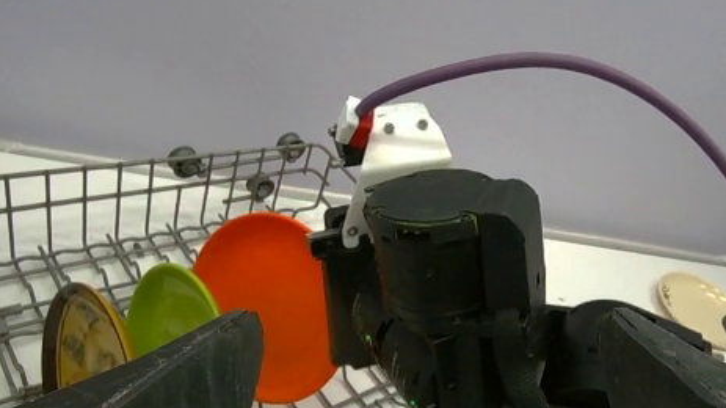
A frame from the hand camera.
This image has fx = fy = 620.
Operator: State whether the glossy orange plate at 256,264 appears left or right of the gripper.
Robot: Left
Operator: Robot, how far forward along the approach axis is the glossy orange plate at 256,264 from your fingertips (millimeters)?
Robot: 215 mm
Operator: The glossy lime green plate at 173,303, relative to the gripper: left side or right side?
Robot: Left
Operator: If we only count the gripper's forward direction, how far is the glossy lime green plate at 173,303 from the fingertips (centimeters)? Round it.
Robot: 17 cm
